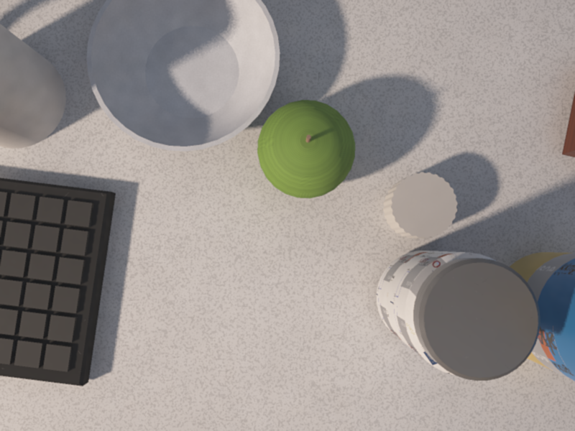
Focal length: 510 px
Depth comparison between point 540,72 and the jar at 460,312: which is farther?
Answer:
Point 540,72
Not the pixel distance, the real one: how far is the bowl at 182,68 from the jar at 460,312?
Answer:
Around 24.4 cm
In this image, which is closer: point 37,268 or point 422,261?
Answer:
Point 422,261
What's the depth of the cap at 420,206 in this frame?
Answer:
Around 33.1 cm
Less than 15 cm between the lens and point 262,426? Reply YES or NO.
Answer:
NO
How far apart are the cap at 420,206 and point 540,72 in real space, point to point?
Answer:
Around 13.7 cm
